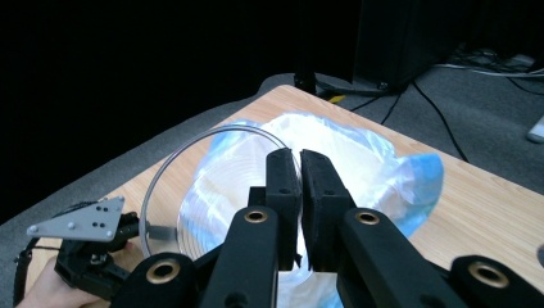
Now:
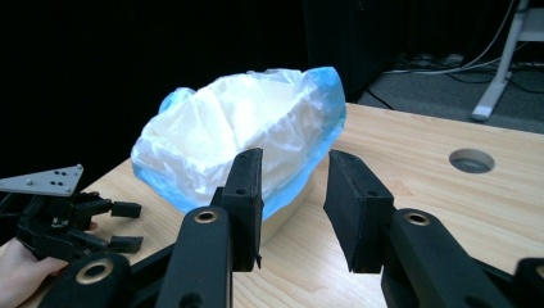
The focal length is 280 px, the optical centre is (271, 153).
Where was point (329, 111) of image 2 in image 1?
[419, 201]
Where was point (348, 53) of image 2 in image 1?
[403, 42]
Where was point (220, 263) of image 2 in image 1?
on the gripper
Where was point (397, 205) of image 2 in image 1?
hidden
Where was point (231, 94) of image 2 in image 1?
[294, 132]
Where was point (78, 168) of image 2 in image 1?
[120, 200]
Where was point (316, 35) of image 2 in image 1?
[371, 16]
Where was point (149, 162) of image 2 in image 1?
[202, 224]
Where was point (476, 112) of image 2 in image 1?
[535, 131]
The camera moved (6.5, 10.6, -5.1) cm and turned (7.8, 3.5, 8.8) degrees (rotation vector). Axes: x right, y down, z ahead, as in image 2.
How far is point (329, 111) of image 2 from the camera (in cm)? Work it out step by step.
In image 1: (419, 201)
Lens distortion: small
Corrected for the turn = (419, 201) rotated by (-7.8, -3.5, -8.8) degrees = (410, 217)
Parallax in y = 217 - 111 = 106 px
Pixels from centre = 217 - 153 = 64 px
Depth = (focal length × move down - pixels from centre × move ahead) / parallax = (280 × 10.6 - 64 × (-5.1)) / 106 = (2968 - (-326.4)) / 106 = 3294.4 / 106 = 31.1 cm
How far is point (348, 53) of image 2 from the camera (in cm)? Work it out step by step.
In image 1: (403, 42)
Lens distortion: small
Corrected for the turn = (403, 42) rotated by (-7.8, -3.5, -8.8) degrees = (363, 70)
Parallax in y = 70 - 53 = 17 px
Pixels from centre = 70 - 153 = -83 px
Depth = (focal length × move down - pixels from centre × move ahead) / parallax = (280 × 10.6 - (-83) × (-5.1)) / 17 = (2968 - 423.3) / 17 = 2544.7 / 17 = 149.7 cm
